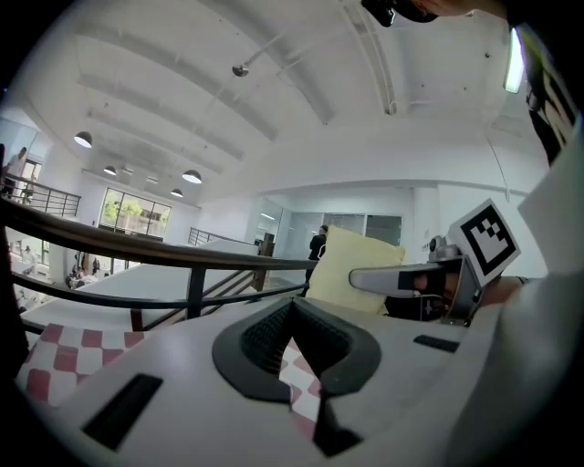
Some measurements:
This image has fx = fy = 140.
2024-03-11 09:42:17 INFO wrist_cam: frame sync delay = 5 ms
- From where this photo was taken, how far away is the surface at (249, 200)?
- About 3.45 metres.
- how far between the surface at (250, 154) and the spot at (339, 259)
- About 4.41 metres.
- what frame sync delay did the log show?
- the log showed a frame sync delay of 5 ms.
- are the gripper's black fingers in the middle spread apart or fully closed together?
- spread apart
- depth of the surface at (250, 154)
- About 3.70 metres.
- Between the spot at (339, 259) and the surface at (288, 191), which is at greater depth?
- The surface at (288, 191).
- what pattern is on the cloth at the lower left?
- red and white checks
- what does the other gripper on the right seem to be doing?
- holding a pale yellow cloth or sheet
